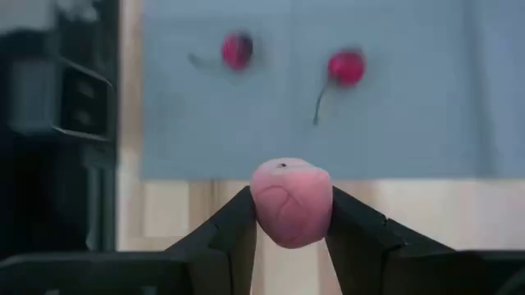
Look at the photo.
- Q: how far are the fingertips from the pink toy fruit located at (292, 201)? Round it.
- 2 centimetres
